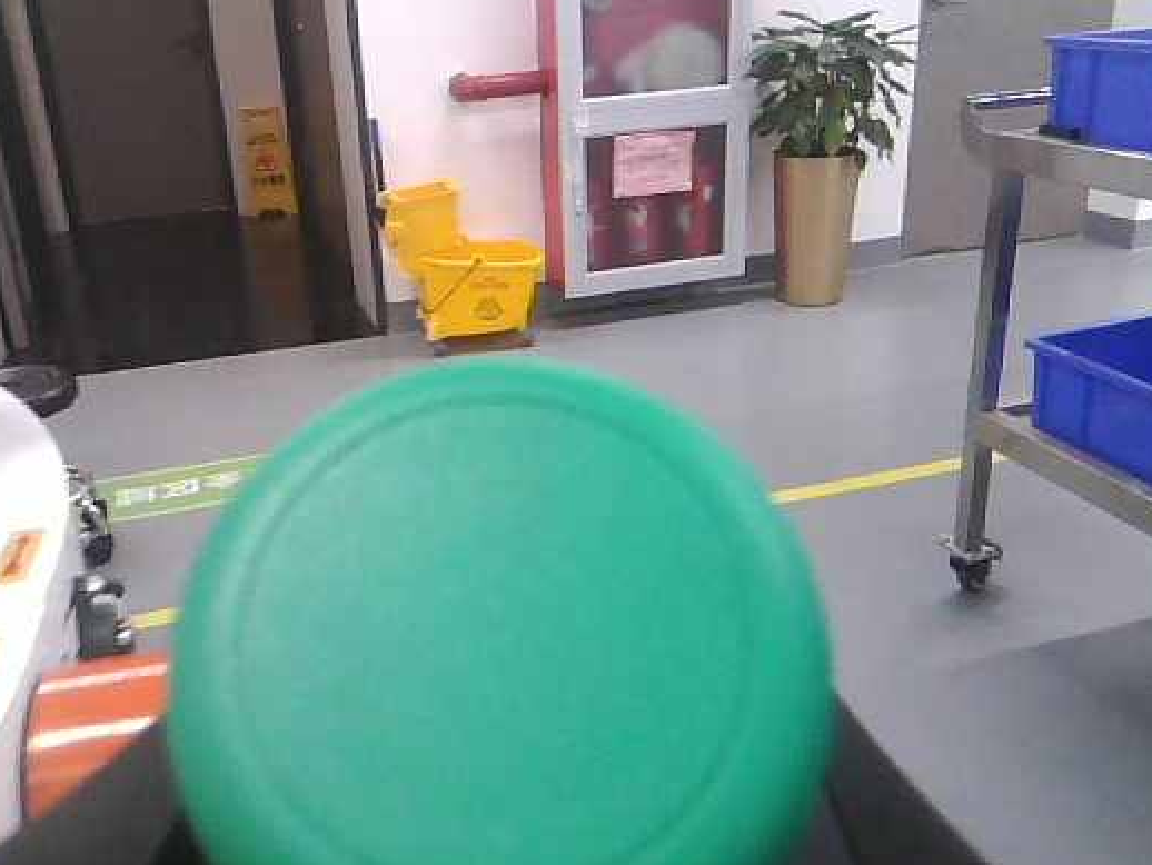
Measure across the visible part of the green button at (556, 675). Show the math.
Physical span ≈ 4.3 cm
Edges: (172, 675), (830, 675)
Span in the image = 830 - 172 = 658 px
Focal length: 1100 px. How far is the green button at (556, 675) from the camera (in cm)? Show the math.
Distance from the camera = focal length · physical span / span in the image = 1100 · 4.3 / 658 = 7.2 cm
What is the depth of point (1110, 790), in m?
1.654
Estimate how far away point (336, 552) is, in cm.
7.5
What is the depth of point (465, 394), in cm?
8.2
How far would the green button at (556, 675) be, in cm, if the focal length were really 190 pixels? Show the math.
Distance from the camera = focal length · physical span / span in the image = 190 · 4.3 / 658 = 1.2 cm
